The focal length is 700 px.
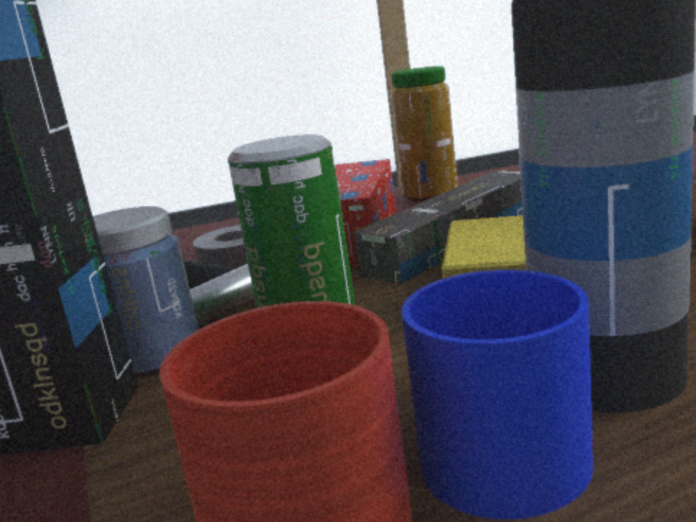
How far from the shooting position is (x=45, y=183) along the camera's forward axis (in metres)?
0.338

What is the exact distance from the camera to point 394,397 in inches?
10.01

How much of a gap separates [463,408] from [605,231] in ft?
0.340

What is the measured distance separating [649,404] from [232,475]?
202mm

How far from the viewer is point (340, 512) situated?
0.773 ft

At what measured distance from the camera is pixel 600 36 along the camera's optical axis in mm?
274

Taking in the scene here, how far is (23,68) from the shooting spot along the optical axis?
13.03 inches

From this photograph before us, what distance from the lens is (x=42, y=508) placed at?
0.322 metres

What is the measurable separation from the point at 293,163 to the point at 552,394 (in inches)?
8.68

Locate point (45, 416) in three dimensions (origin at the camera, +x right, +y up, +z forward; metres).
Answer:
(-0.153, -0.079, 0.361)

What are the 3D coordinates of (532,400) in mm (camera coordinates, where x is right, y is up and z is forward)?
(67, -50, 253)

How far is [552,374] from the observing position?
9.93 inches

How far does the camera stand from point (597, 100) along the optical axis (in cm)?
28.2

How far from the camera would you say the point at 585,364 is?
0.266 meters

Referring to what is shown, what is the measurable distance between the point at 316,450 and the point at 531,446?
3.35 inches

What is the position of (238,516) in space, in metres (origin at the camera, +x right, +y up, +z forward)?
(-0.036, -0.085, 0.235)

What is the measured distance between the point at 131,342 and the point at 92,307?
2.13 inches
